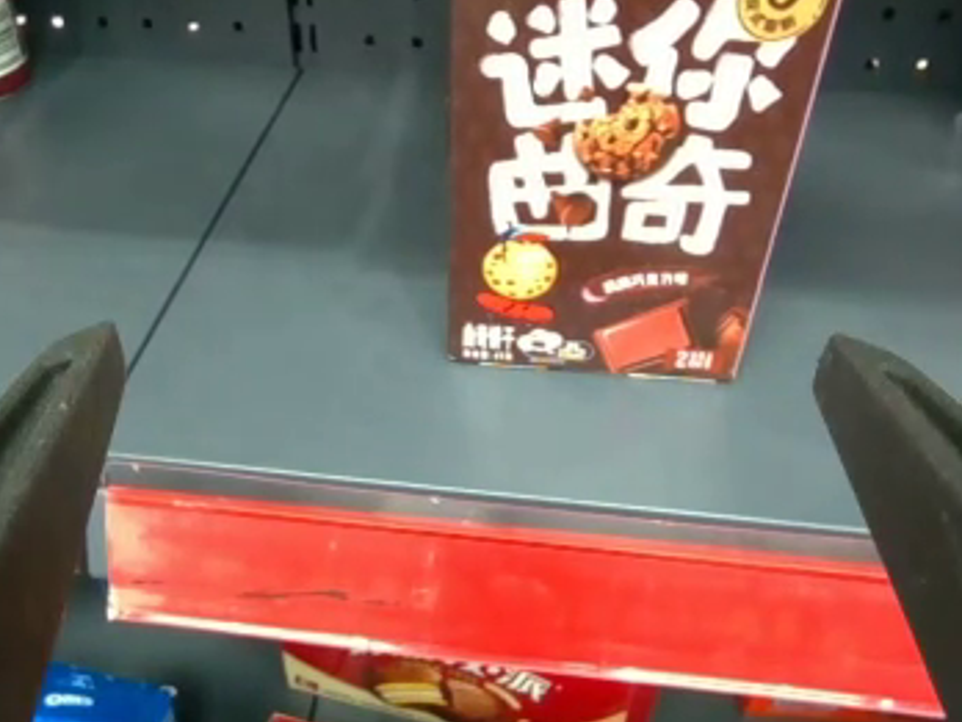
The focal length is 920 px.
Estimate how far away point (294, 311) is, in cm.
30.2
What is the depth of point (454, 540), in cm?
23.6
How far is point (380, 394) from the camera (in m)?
0.271
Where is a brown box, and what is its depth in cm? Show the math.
Location: (656, 123)
Edge pixels: (452, 122), (801, 133)
Span in pixels = √((801 - 452)² + (133 - 122)²) = 349 px
True span ≈ 8.3 cm
Depth = focal length × true span / span in pixels = 920 × 8.3 / 349 = 21.9 cm
